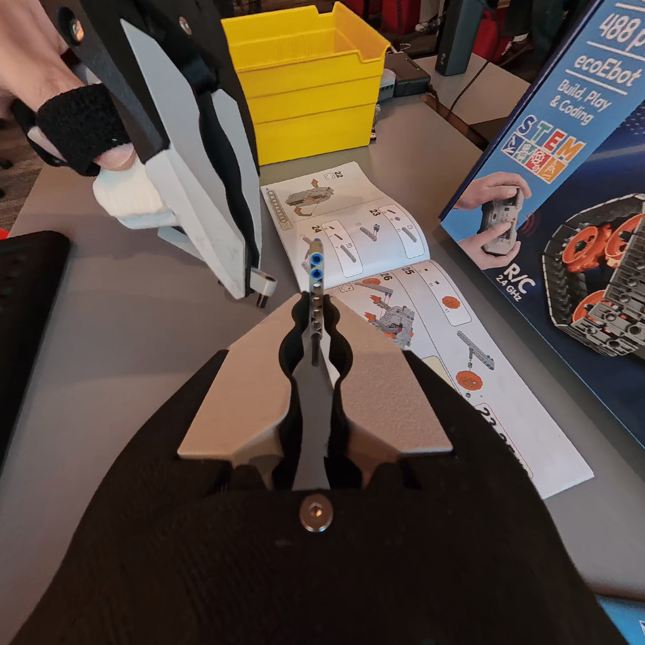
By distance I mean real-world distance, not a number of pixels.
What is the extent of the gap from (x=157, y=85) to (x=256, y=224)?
0.06 m

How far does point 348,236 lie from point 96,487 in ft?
0.85

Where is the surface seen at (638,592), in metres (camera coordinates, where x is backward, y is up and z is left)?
(-0.137, -0.131, -0.153)

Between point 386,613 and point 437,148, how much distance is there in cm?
44.1

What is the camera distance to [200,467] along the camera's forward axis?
62mm

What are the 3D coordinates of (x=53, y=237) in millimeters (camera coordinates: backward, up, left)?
(-287, 88, 279)

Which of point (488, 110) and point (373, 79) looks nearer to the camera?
point (373, 79)

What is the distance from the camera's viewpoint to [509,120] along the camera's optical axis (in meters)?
0.20

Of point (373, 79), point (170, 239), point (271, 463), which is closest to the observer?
point (271, 463)

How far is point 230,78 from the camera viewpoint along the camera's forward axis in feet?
0.48

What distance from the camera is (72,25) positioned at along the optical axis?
85 millimetres

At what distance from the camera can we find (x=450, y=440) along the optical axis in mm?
67

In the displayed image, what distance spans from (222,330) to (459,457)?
0.21 metres

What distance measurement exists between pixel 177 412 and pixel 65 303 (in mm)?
277

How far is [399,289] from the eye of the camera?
0.761ft

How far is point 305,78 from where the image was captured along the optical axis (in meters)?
0.29

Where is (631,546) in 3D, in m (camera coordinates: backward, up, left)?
(-0.146, -0.116, -0.160)

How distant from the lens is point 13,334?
8.78 inches

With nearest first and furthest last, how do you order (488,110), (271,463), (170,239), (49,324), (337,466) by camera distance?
1. (271,463)
2. (170,239)
3. (337,466)
4. (49,324)
5. (488,110)

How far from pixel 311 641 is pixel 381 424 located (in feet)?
0.13

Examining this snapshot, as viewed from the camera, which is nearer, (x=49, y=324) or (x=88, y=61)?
(x=88, y=61)

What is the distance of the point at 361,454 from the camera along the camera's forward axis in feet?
0.23
